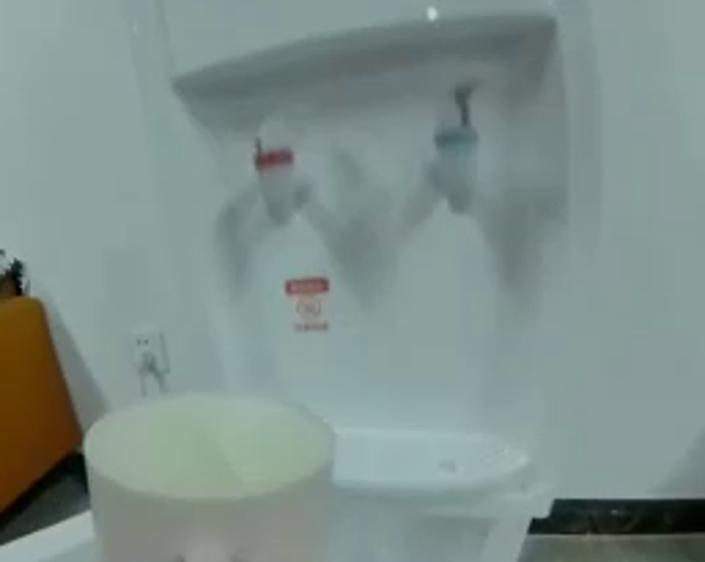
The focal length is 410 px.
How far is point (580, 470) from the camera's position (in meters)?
0.718

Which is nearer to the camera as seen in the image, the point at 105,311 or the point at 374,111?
the point at 374,111

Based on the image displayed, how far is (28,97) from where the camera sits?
25.27 inches

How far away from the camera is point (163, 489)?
0.305ft

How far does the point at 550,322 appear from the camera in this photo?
0.300 m

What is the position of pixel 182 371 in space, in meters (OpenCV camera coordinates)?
(-0.327, 0.173, 0.751)

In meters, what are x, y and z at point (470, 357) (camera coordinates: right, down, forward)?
(0.090, 0.055, 0.322)

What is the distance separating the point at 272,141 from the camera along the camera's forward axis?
260 mm

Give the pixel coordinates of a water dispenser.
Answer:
(371, 91)

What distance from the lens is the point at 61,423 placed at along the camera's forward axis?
29.90 inches

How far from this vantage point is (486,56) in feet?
0.836

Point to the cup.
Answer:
(209, 486)

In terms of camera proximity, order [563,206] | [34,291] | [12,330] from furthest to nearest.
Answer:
[34,291], [12,330], [563,206]

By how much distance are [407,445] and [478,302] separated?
0.122 meters

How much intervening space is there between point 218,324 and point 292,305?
0.204 ft

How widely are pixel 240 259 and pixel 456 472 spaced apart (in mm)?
232

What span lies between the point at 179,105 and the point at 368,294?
0.195 metres

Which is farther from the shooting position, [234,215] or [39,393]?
[39,393]

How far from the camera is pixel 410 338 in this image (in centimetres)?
32.6
